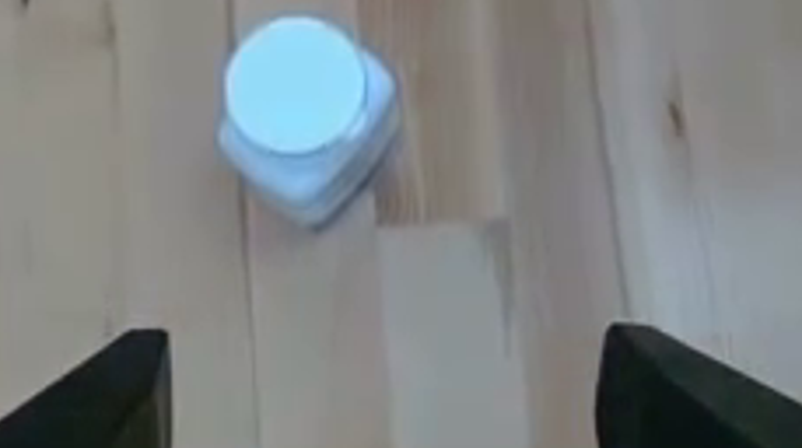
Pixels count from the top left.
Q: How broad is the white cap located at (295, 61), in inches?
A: Around 1.5 inches.
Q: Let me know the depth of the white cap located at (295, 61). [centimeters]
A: Around 31.1 centimeters.
